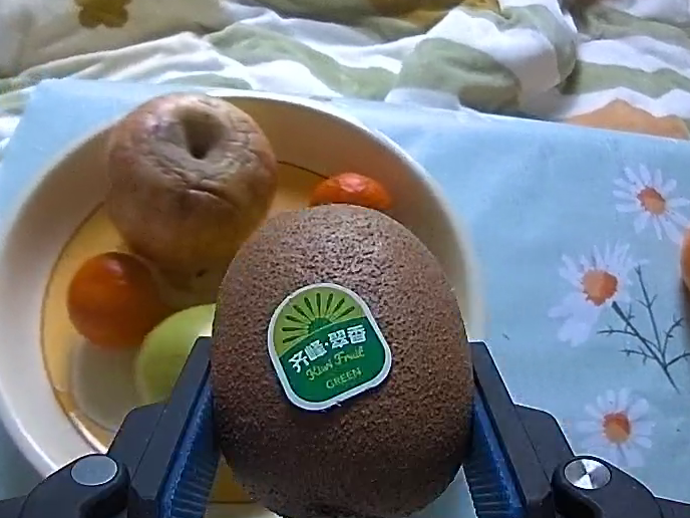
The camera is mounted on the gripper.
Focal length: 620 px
1. Does the right side of the frame lie nearer to the bowl at column 59, row 392 than the left side does?
no
2. Suppose the lens faces north horizontally: is the bowl at column 59, row 392 more to the east or west of the image centre?
west
